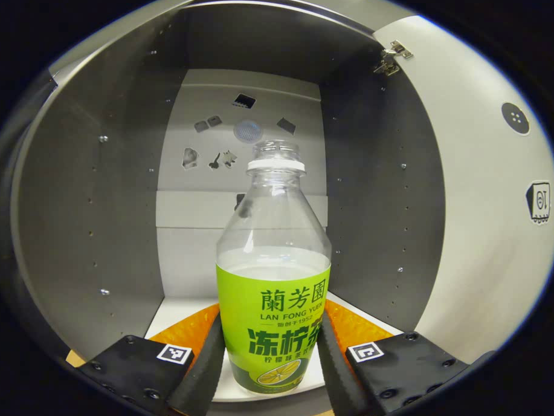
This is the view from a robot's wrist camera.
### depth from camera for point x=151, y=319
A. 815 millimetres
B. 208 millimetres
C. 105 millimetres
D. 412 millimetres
B

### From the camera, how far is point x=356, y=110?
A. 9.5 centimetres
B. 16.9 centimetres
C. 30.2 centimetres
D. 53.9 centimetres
C

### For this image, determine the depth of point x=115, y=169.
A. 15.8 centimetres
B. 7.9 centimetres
A

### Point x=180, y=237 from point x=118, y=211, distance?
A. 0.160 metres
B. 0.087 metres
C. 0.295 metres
A

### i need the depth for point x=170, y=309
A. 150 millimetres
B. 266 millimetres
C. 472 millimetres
B

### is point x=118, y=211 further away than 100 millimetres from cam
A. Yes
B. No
A

